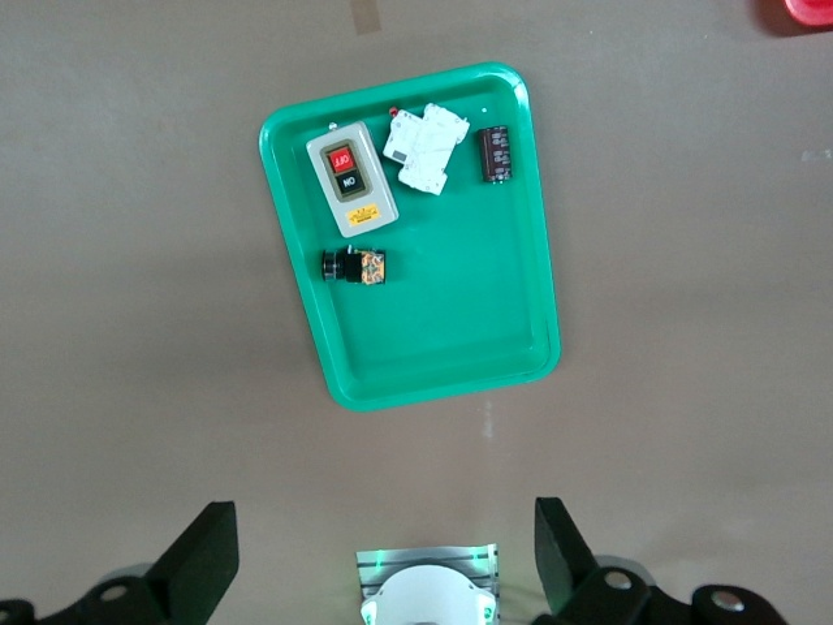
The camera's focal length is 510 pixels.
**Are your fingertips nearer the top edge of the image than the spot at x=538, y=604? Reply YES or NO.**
YES

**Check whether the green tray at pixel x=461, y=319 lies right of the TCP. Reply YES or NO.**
YES

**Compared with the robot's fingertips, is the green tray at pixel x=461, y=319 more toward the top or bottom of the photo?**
top

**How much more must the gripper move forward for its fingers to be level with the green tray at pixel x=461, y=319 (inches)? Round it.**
16 inches

